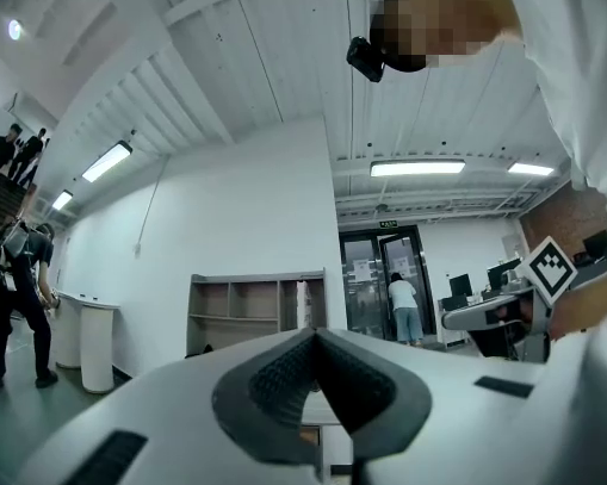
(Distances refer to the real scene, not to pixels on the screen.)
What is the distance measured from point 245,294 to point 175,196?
54.48 inches

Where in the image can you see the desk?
(245, 315)

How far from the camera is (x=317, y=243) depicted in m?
1.17

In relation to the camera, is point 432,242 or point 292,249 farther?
point 432,242

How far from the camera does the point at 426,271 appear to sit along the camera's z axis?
322.8cm

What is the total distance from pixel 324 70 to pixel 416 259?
3656 mm

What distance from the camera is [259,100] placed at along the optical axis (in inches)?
57.84

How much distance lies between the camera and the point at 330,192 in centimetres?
128.0

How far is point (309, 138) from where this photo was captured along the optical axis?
1.53 m

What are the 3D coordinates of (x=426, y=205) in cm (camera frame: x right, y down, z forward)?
(258.0, -77.2, 327.0)

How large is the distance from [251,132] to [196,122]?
2.193ft

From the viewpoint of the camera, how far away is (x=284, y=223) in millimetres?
1268

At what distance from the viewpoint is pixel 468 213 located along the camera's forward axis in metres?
3.06

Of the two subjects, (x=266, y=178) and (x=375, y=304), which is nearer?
(x=266, y=178)

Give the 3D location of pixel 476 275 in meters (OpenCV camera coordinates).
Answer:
(3.732, 0.760, 2.927)

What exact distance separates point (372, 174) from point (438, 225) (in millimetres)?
2822

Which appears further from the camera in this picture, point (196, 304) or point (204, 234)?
point (204, 234)

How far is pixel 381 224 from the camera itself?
3.16 meters
